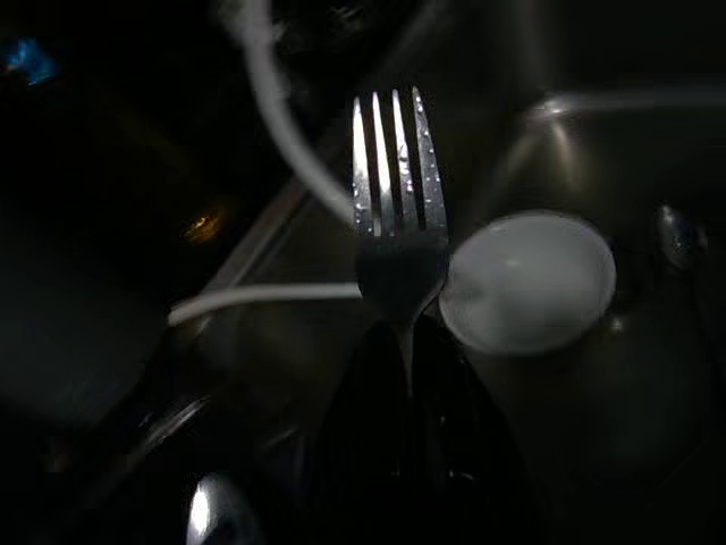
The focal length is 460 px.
Input: Less than 6 cm from the camera: is that where the silver metal fork at (401, 263) is? Write 1 for yes and 0 for no.
Output: 0
Input: Compute the depth of the point at (56, 384) in camera coordinates. Use a full sentence.
Output: Measured from the camera, the point at (56, 384) is 28.2 cm away.
Input: please estimate depth for the point at (553, 277)
Use a full sentence.
Output: The point at (553, 277) is at a depth of 41.7 cm.
Input: Estimate how far from the lens the point at (387, 320) is. Use a full sentence.
Output: From where the picture was taken, the point at (387, 320) is about 10.3 cm away.
